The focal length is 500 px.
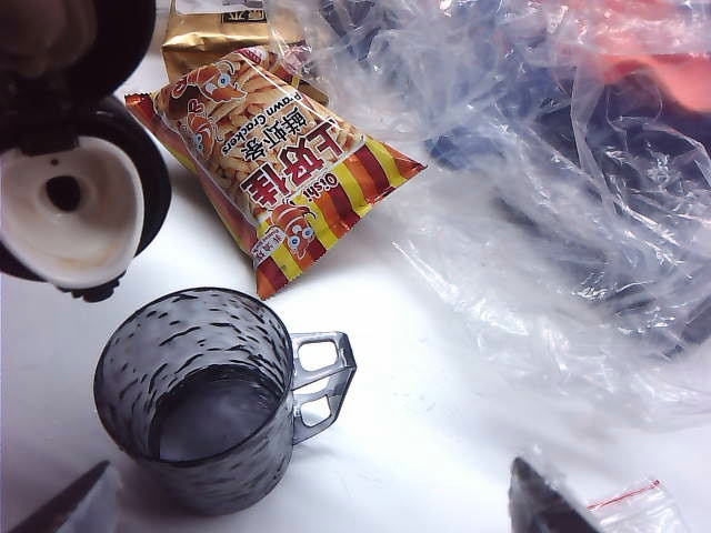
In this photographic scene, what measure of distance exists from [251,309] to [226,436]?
8.9 cm

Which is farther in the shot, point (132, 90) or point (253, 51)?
point (132, 90)

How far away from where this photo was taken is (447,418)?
298 millimetres

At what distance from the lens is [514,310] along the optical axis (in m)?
0.346

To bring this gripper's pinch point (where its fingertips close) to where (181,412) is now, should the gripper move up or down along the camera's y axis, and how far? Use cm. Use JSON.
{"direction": "down", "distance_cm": 4.3}

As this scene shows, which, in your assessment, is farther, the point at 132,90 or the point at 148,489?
the point at 132,90

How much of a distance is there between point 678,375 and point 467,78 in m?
0.234

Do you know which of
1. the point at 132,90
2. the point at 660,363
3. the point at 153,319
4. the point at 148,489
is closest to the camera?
the point at 153,319

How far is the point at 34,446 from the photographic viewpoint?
0.269 metres

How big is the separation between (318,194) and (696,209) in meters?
0.216

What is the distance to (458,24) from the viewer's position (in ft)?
0.962

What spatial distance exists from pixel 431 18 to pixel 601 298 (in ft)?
0.681

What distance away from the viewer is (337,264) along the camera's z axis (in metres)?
0.359

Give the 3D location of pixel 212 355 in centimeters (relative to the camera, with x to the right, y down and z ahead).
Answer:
(-7.8, 4.8, 26.6)

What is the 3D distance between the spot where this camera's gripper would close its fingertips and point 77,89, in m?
0.112

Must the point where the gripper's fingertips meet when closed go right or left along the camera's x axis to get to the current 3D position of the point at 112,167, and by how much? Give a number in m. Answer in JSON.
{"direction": "left", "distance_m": 0.066}

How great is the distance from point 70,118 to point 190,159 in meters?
0.221

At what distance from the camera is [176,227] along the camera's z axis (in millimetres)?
367

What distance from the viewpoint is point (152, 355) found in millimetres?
237

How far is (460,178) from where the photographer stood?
1.337ft

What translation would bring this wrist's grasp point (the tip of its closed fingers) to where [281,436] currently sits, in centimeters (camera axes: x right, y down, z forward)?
(-2.6, 3.8, 12.6)

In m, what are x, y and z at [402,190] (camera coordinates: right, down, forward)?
(0.033, -0.059, 0.402)

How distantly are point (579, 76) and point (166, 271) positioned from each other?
10.92 inches

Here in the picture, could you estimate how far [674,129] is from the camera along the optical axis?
25.4 cm

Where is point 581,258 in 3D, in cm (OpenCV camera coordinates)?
(14.4, -0.4, 33.3)

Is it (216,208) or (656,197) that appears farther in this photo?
(216,208)

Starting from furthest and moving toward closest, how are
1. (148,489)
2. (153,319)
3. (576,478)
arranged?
(576,478) > (148,489) > (153,319)
